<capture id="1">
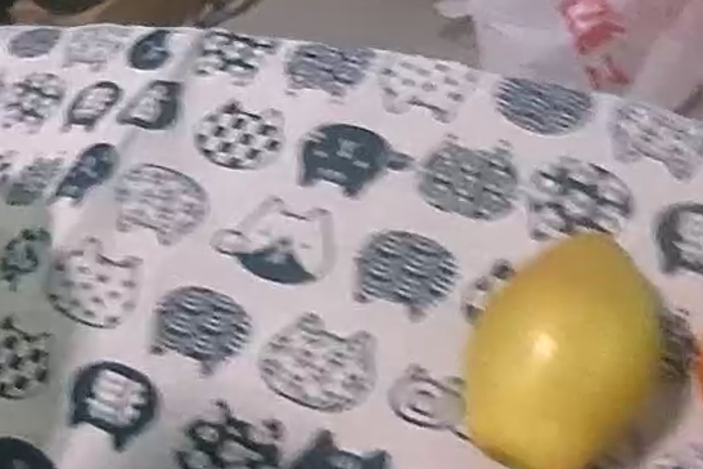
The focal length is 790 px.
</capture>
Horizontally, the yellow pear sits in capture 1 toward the right.
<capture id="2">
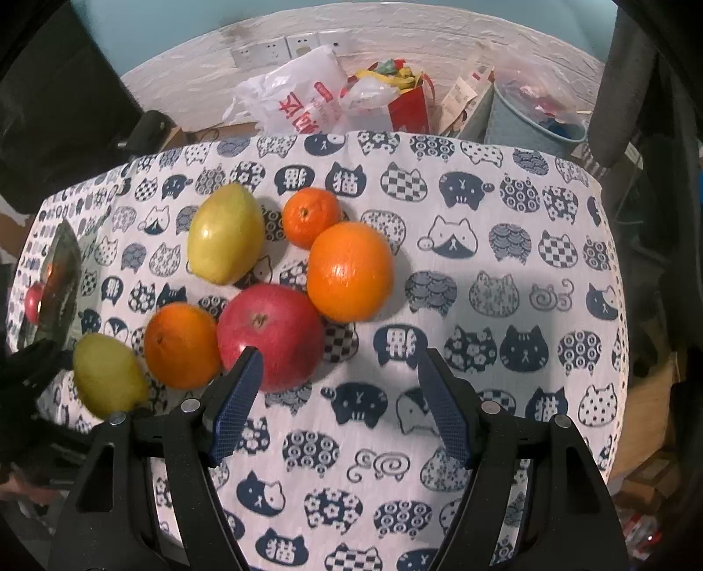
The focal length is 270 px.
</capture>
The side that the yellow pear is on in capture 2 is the left.
